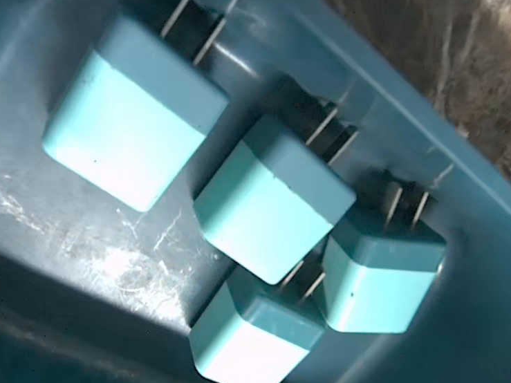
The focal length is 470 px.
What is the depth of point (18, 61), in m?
0.15
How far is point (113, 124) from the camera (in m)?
0.14
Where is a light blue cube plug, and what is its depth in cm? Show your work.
Pixel: (140, 110)
Opposite edges: (88, 181), (176, 52)
Apparent size = sqrt((176 - 88)^2 + (181 - 52)^2) = 156 px
Actual size: about 4.4 cm
Depth = focal length * actual size / apparent size = 470 * 4.4 / 156 = 13.3 cm
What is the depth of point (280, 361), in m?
0.20
